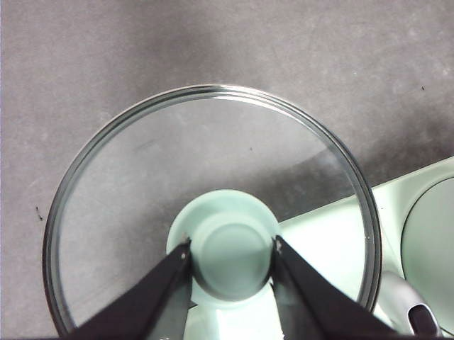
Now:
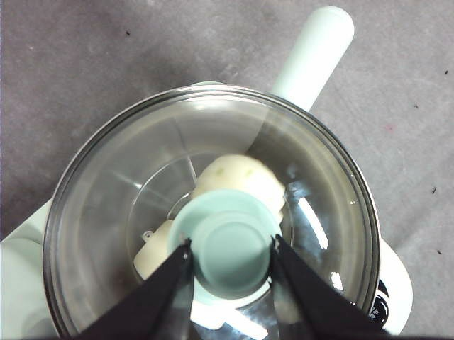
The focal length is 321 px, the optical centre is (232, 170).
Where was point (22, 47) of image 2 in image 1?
[347, 70]
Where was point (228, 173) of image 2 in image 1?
out of view
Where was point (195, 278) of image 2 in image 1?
moved
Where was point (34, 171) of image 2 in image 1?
[327, 160]
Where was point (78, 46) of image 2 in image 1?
[386, 84]
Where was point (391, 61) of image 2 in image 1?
out of view
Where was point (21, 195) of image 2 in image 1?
[313, 173]
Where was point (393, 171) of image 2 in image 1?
out of view
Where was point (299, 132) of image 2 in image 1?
out of view
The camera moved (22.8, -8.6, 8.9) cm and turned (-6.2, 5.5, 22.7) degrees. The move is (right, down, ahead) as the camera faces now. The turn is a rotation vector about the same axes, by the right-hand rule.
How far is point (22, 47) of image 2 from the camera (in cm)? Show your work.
Same point in image 1: (347, 70)
Lens distortion: small
Corrected for the turn = (347, 70) rotated by (6.2, -5.5, -22.7) degrees = (264, 2)
Shift in x = 264 - 22 = 242 px
Pixels from centre = 264 - 232 = 32 px
Depth = (focal length * move right - pixels from centre * move ahead) / shift = (321 * 22.8 - 32 * 8.9) / 242 = (7318.8 - 284.8) / 242 = 7034 / 242 = 29.1 cm
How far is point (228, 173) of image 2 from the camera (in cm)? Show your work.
Same point in image 1: out of view, so can't triangulate
Estimated depth ≈ 17.5 cm
